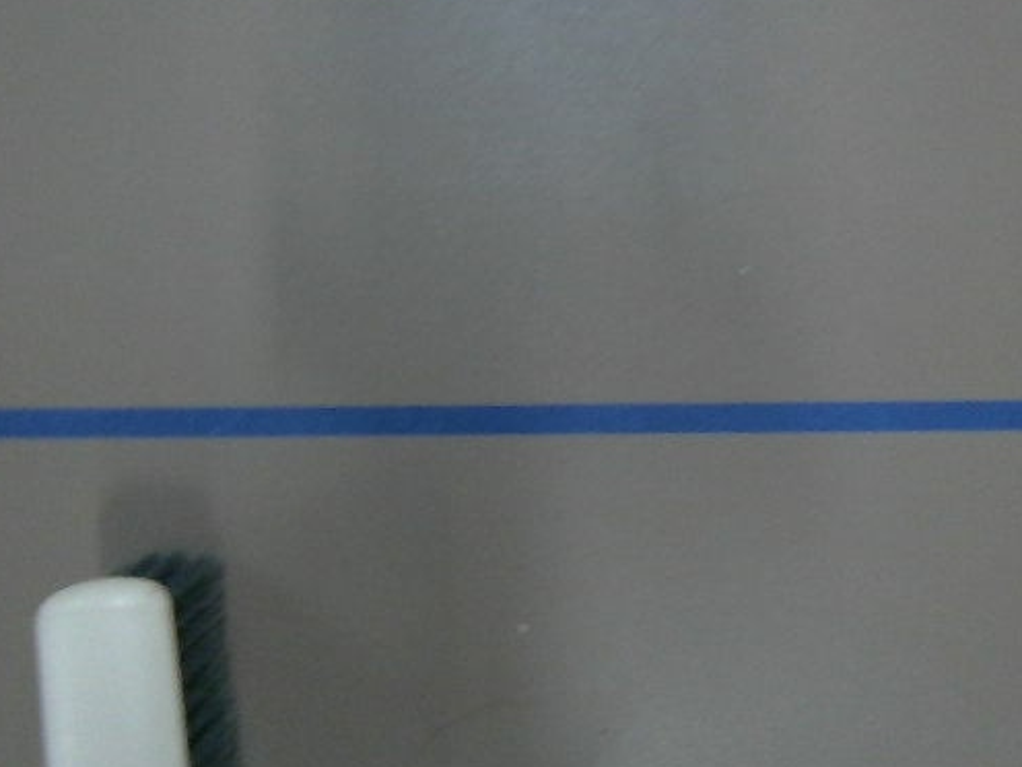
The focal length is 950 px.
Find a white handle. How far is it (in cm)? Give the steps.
Pixel: (106, 634)
Endpoints: (44, 727), (182, 716)
Apparent size = sqrt((182 - 44)**2 + (727 - 716)**2) = 138 px
Physical size ~ 3.9 cm
Distance = focal length * physical size / apparent size = 950 * 3.9 / 138 = 26.8 cm
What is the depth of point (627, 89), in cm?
32.5
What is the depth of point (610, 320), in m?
0.321
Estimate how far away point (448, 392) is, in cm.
32.1
